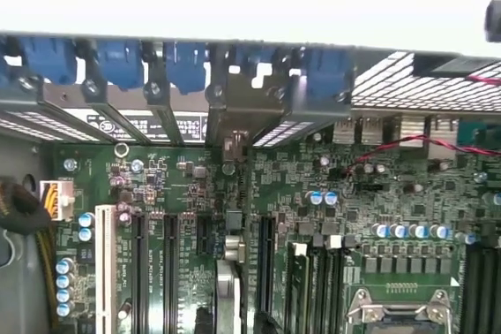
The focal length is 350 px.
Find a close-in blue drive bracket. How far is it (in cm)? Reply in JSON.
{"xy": [48, 56], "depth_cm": 9.7}
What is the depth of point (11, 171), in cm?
18.3
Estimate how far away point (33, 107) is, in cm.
11.5
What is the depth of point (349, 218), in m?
0.230
